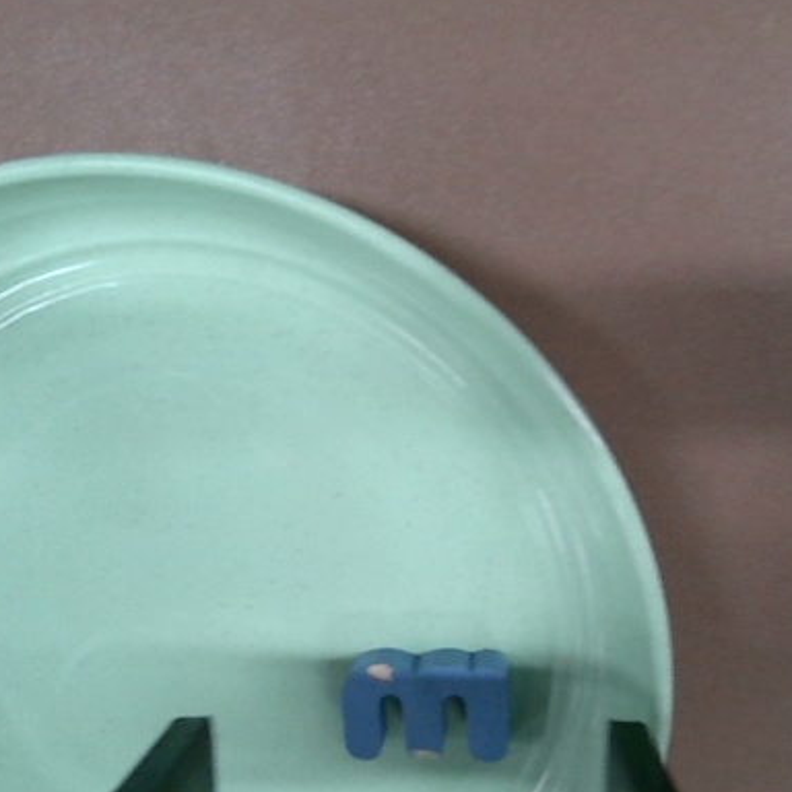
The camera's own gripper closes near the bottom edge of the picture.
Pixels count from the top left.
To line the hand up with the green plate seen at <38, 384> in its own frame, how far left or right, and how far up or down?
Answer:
Left: 77 mm, then up: 81 mm.
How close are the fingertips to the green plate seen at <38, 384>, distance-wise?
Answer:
111 mm.
